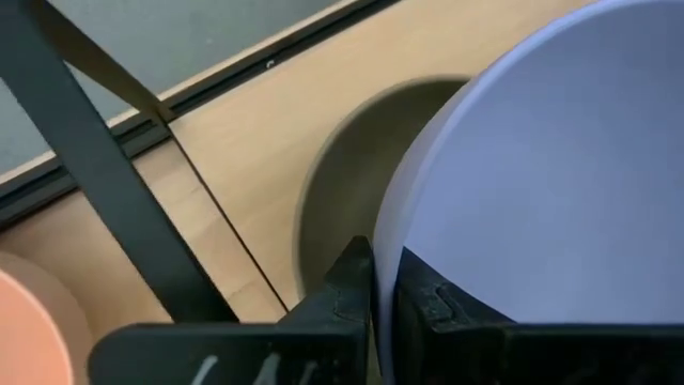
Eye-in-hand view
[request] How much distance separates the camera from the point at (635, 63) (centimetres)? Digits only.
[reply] 10.8
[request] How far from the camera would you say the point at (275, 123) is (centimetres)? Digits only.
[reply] 20.5
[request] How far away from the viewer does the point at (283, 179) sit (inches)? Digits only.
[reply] 8.0
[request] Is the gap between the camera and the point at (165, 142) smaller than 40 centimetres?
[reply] Yes.
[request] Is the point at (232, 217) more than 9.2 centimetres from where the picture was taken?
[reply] Yes.
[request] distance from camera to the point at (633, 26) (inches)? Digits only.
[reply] 3.9
